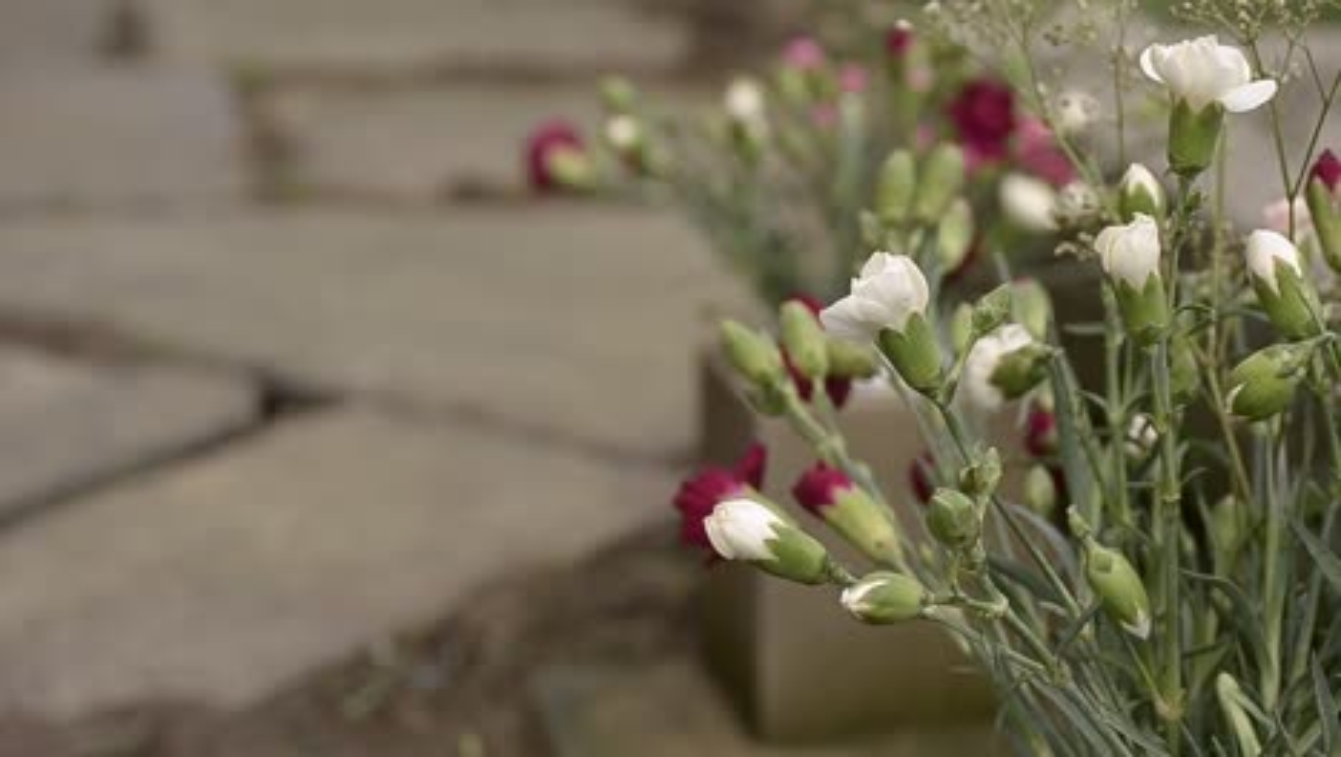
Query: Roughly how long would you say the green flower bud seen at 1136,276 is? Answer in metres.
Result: 0.030 meters
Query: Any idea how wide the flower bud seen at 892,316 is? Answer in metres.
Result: 0.025 meters
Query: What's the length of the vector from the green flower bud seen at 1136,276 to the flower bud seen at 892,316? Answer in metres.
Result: 0.063 meters
